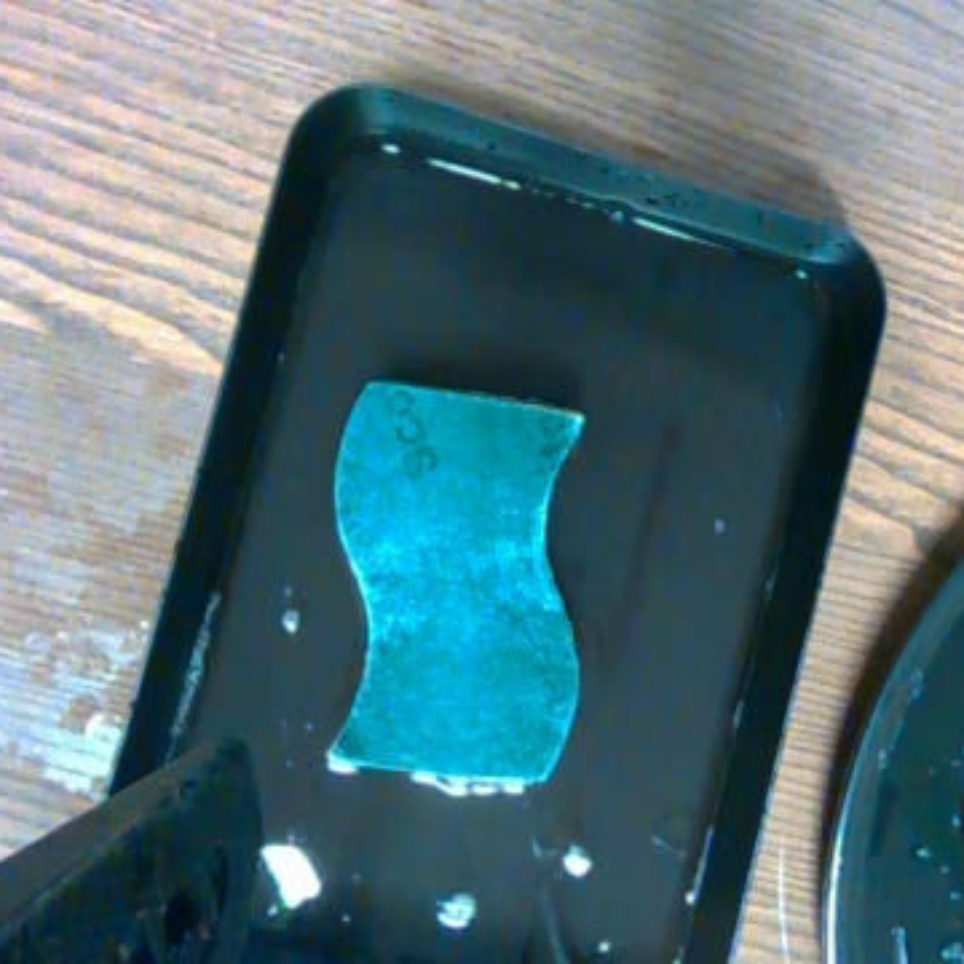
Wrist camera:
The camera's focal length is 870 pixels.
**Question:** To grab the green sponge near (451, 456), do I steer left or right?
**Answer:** left

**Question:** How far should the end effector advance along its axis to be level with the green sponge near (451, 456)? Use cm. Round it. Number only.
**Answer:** 18

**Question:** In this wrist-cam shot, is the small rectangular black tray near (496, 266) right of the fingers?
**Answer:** No

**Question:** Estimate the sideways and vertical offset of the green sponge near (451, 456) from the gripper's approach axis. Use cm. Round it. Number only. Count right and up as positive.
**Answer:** -5, -4

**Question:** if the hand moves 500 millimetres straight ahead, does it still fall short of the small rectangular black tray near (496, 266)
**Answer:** No

